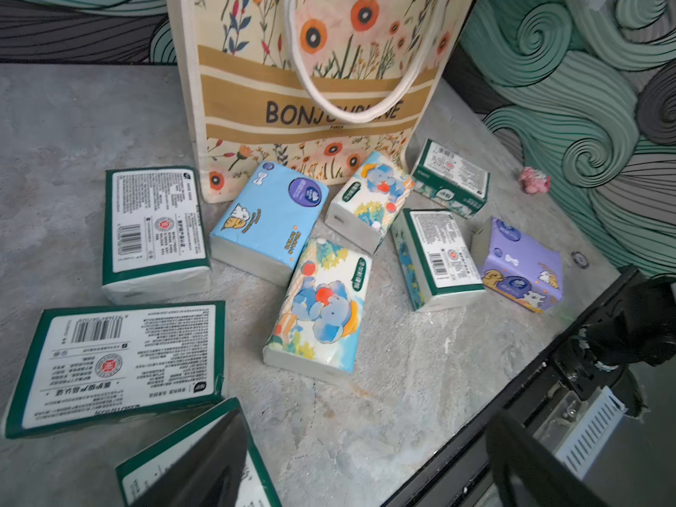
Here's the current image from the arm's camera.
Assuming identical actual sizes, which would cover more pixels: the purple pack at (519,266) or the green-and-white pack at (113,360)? The green-and-white pack
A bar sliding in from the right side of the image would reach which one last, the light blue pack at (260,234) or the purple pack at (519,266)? The light blue pack
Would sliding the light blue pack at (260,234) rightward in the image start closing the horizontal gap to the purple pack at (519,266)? Yes
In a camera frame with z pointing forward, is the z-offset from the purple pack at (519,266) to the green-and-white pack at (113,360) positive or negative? Negative
